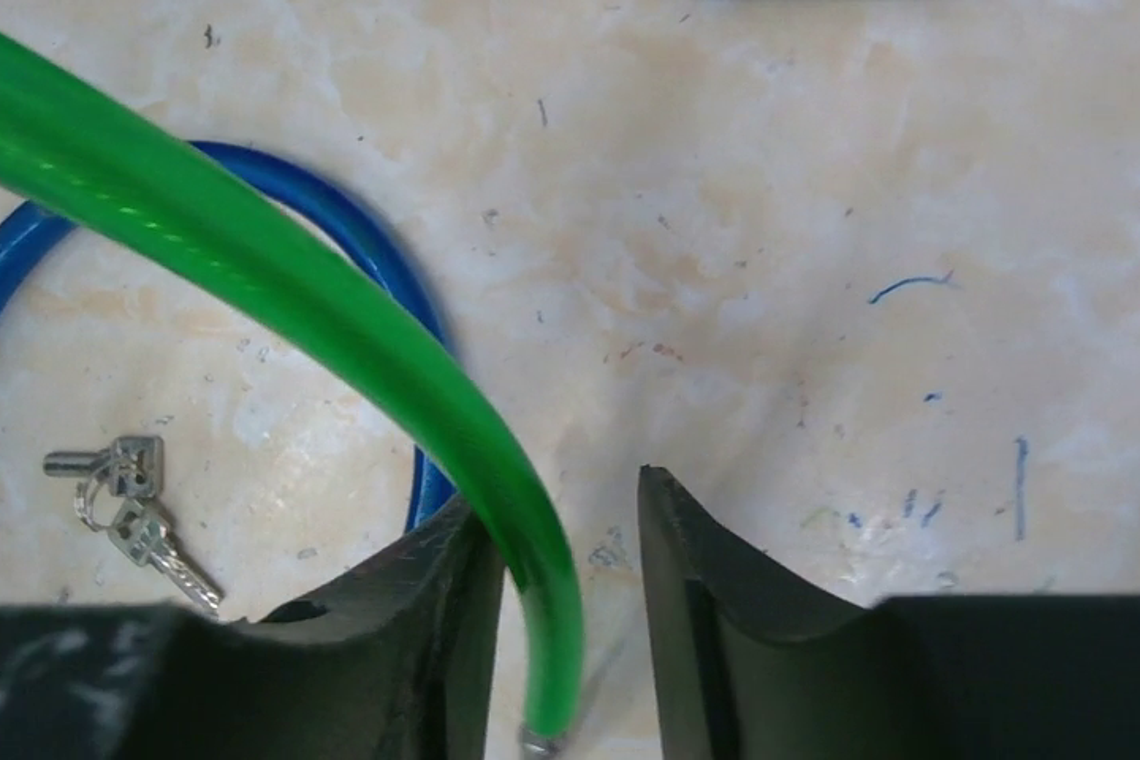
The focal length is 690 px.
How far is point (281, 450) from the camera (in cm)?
19.6
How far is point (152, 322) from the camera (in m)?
0.204
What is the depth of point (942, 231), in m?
0.166
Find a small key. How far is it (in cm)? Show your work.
Location: (141, 531)
Endpoints: (120, 508), (218, 606)
Apparent span = sqrt((218 - 120)**2 + (606 - 508)**2) = 139 px
Physical span ~ 4.3 cm
Distance from the camera = focal length * physical span / apparent span = 690 * 4.3 / 139 = 21.3 cm
